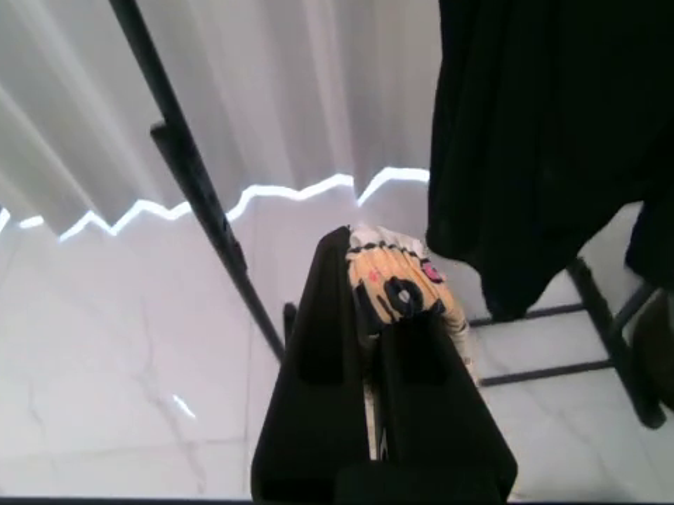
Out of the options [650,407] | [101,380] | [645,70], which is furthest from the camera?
[101,380]

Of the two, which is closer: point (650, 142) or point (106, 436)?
point (650, 142)

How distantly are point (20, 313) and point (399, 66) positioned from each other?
1256 mm

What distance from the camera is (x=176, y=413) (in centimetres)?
103.6

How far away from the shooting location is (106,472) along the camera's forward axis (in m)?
0.97

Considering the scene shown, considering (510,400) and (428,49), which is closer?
(510,400)

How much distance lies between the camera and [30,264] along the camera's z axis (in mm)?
1341

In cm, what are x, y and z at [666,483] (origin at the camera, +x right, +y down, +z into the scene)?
(61.0, 43.0, 87.4)

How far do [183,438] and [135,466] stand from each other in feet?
0.38

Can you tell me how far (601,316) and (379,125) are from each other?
78.4 centimetres

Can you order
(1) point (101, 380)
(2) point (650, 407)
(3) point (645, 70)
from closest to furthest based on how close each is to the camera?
(3) point (645, 70), (2) point (650, 407), (1) point (101, 380)

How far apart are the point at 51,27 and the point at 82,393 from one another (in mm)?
866

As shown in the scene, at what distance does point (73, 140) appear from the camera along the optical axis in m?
1.26

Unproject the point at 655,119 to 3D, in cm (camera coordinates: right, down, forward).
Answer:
(23.5, -9.8, 34.9)

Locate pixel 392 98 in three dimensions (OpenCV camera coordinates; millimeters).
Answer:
(158, -442, 1330)

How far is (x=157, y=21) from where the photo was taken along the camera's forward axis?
101.5cm

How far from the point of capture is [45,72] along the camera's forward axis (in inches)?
43.22

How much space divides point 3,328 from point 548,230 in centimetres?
136.7

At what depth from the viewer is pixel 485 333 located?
42.63 inches

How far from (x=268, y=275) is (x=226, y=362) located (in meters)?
0.26

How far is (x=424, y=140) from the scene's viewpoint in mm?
1410

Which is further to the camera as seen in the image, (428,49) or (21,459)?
(428,49)

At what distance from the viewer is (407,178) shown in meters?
1.40
